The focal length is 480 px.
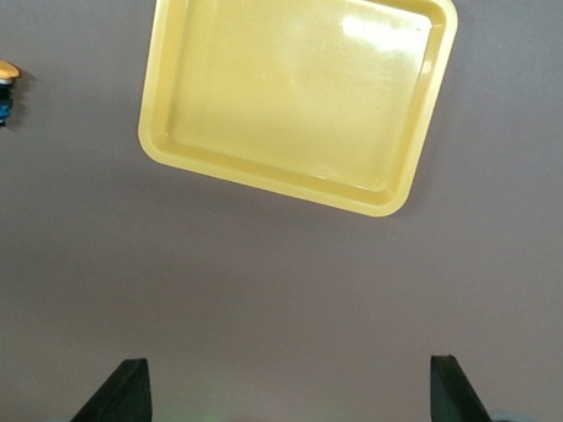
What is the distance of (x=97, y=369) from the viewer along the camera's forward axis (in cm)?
72.3

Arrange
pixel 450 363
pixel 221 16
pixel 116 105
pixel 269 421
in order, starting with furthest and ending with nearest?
pixel 269 421
pixel 116 105
pixel 221 16
pixel 450 363

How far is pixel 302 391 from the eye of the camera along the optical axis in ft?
2.23

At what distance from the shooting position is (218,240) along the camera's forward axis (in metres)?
0.64

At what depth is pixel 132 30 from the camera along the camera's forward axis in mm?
579

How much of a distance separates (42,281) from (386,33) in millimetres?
568

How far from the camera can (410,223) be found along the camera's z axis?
23.09 inches

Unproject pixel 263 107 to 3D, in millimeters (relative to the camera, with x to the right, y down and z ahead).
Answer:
(-22, -126, 578)

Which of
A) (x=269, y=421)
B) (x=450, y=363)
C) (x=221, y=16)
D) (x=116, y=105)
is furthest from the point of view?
(x=269, y=421)

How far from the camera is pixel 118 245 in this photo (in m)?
0.66

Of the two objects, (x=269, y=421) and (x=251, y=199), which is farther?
(x=269, y=421)

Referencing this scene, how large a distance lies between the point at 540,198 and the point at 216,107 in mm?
410

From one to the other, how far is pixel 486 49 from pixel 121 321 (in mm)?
594

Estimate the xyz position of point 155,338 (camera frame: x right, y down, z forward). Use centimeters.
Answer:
(-17.5, 17.9, 69.2)

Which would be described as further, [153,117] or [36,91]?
[36,91]

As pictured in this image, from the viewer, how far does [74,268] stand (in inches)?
26.86

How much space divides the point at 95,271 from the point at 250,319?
223 mm

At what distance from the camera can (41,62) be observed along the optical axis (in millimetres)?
609

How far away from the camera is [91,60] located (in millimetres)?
598

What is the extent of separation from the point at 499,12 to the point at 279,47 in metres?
0.25

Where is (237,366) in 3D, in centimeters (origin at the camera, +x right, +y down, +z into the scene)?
(-6.1, 21.7, 68.3)

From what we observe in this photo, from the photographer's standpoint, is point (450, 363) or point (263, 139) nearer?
point (450, 363)

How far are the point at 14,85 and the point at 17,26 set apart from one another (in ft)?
0.24
